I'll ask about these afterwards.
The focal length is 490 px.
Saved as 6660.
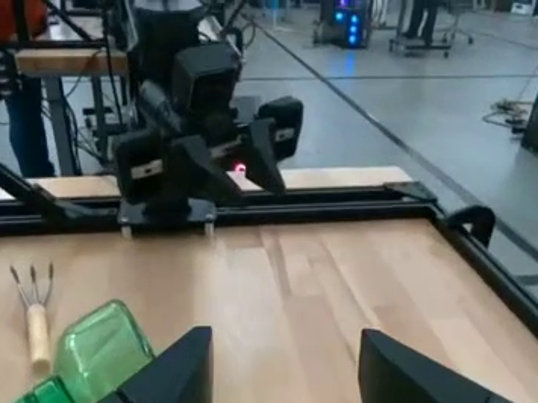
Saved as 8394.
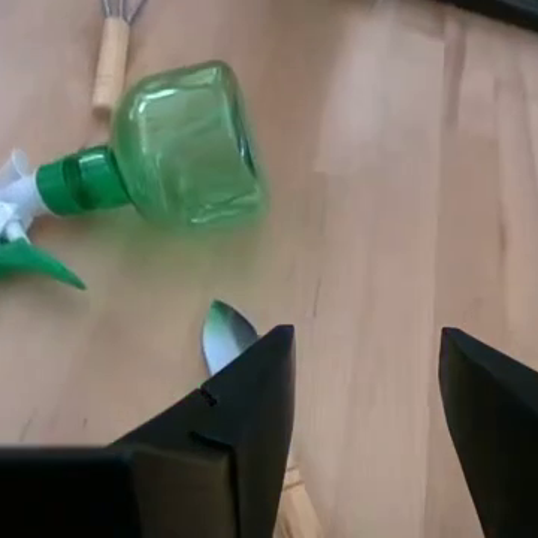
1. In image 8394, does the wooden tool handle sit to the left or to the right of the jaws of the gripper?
Left.
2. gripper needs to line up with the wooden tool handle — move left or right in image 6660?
Left.
